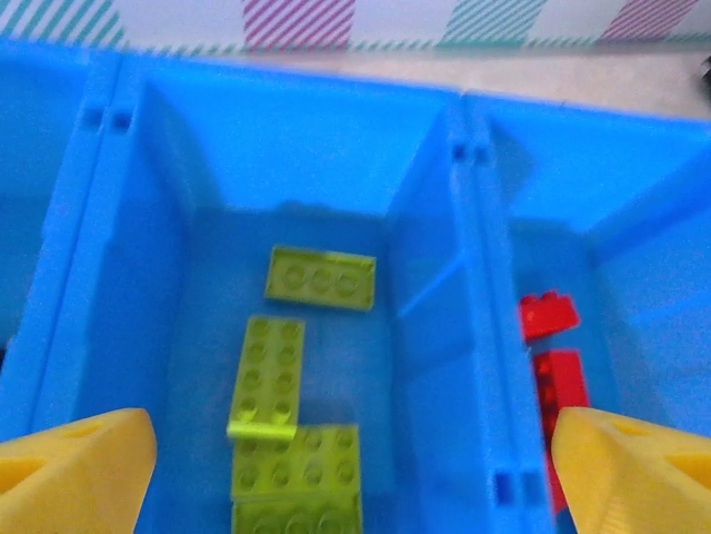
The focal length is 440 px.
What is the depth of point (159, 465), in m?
0.223
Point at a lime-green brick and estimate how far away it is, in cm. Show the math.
Location: (319, 462)
Opposite edges: (234, 466), (359, 457)
Size in pixels = √((359 - 234)² + (466 - 457)²) = 125 px
Real size ≈ 6.2 cm
Distance from the camera = focal length · real size / size in pixels = 440 · 6.2 / 125 = 21.8 cm
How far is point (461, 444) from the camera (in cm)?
17.1
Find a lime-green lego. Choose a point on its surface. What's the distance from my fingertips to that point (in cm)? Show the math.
Where the fingertips would meet: pixel (352, 433), depth ≈ 9.3 cm
Lime-green lego: pixel (312, 277), depth ≈ 26.7 cm
Ahead = object depth - fingertip depth = 26.7 - 9.3 = 17.4 cm
Right of the fingertips ≈ -2.3 cm
Down from the fingertips ≈ -3.0 cm
Total distance = √(ahead² + right² + down²) = √(17.4² + (-2.3)² + (-3.0)²) = 17.8 cm
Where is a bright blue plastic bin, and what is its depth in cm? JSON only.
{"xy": [56, 91], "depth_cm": 20.4}
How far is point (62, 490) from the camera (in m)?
0.066
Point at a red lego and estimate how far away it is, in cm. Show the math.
Location: (547, 316)
Opposite edges: (541, 296), (553, 333)
Size in pixels = √((553 - 541)² + (333 - 296)²) = 39 px
Real size ≈ 2.3 cm
Distance from the camera = focal length · real size / size in pixels = 440 · 2.3 / 39 = 25.9 cm
